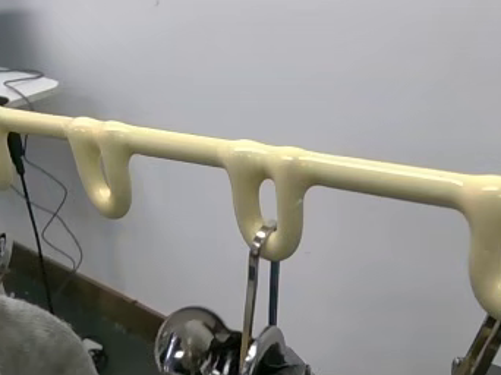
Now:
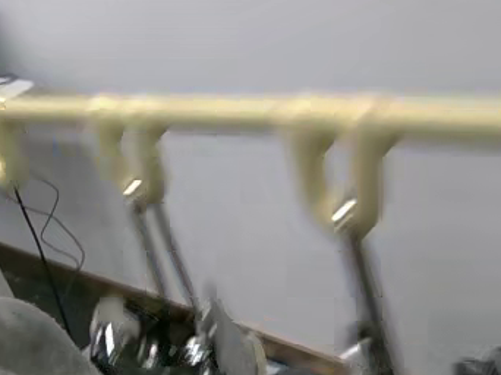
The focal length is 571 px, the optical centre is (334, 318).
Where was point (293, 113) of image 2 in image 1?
moved
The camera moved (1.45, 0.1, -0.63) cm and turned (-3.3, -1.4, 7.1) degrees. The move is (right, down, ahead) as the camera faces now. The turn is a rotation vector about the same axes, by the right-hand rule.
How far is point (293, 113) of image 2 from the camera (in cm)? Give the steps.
Match in image 1: it moved, so can't triangulate
Depth by eye ≈ 10.1 cm
